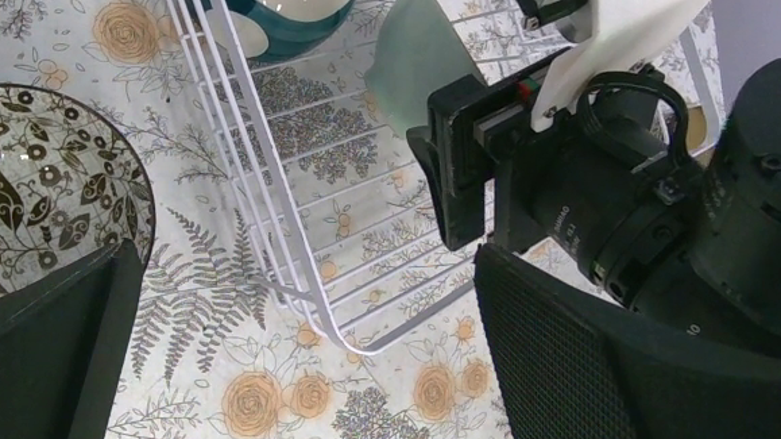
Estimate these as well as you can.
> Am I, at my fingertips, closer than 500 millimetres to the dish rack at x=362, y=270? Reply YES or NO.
YES
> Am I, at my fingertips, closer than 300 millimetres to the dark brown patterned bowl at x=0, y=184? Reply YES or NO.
YES
